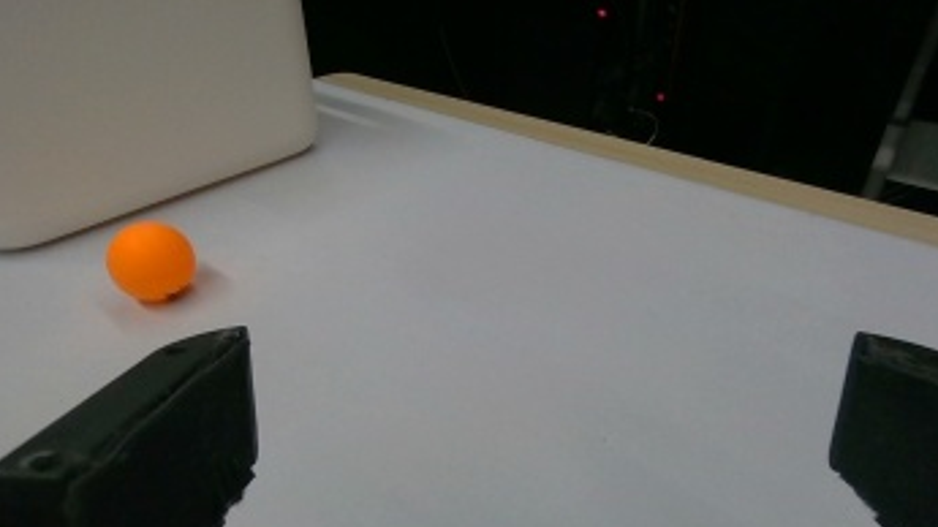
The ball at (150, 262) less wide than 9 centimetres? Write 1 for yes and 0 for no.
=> 1
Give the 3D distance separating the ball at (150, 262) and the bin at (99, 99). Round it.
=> Somewhere around 13 centimetres.
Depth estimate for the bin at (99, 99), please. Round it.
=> Around 34 centimetres.
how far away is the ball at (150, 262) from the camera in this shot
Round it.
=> The ball at (150, 262) sits about 29 centimetres away.
